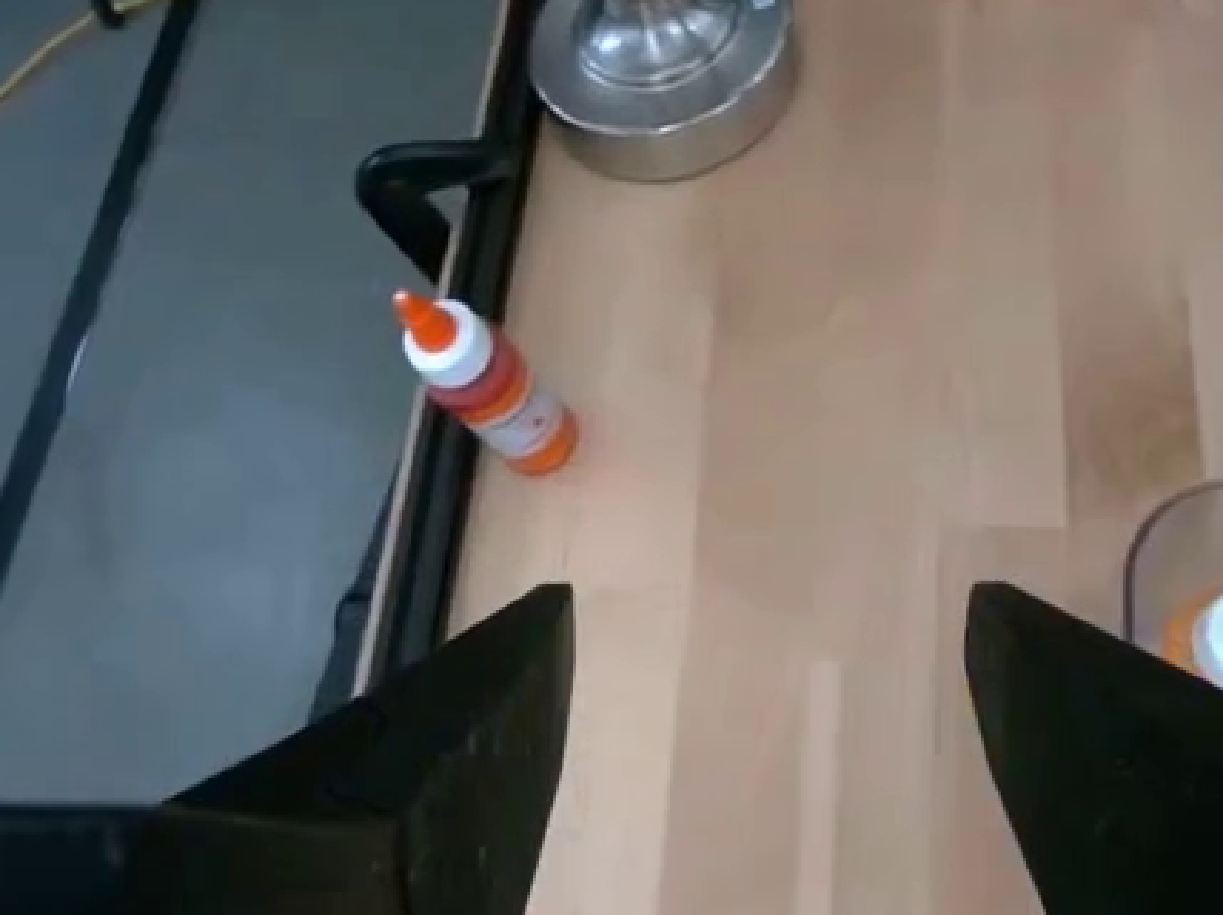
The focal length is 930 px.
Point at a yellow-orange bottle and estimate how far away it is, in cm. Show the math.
Position in the image: (466, 360)
Edges: (452, 413), (510, 343)
Apparent size = √((510 − 452)² + (413 − 343)²) = 91 px
Actual size ≈ 3.3 cm
Depth = focal length × actual size ÷ apparent size = 930 × 3.3 ÷ 91 = 33.7 cm
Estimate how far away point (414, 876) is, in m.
0.060
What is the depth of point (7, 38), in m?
2.135
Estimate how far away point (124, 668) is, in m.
1.454
